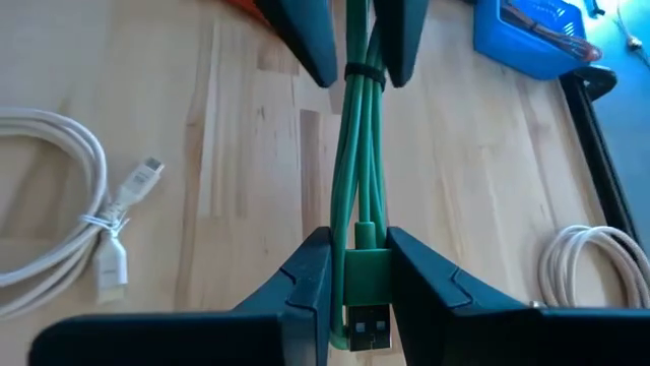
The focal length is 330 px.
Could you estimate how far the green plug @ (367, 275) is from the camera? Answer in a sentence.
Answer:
In camera coordinates, the green plug @ (367, 275) has a depth of 9.2cm.
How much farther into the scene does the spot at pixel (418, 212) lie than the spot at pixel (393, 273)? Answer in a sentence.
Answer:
Compared with the spot at pixel (393, 273), the spot at pixel (418, 212) is farther from the lens by 25.0cm.
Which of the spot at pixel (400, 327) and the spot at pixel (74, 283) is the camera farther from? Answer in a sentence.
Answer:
Comparing the spot at pixel (400, 327) with the spot at pixel (74, 283), the object at greater depth is the spot at pixel (74, 283).
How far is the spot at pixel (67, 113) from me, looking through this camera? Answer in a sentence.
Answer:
From the viewpoint of this photo, the spot at pixel (67, 113) is 26.1cm away.
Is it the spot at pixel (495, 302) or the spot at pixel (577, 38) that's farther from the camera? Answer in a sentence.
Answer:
Of the spot at pixel (495, 302) and the spot at pixel (577, 38), the camera is farther from the spot at pixel (577, 38).
